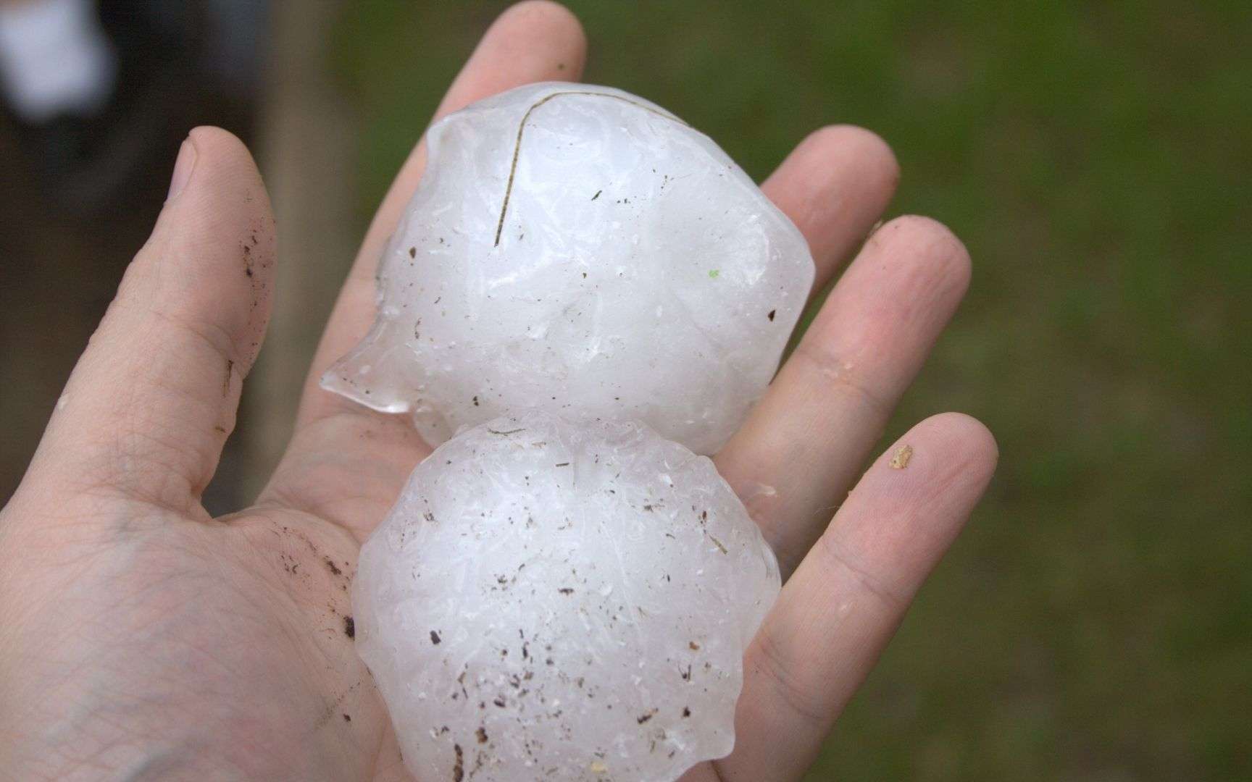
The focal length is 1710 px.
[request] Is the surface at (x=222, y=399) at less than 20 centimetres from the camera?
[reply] No.
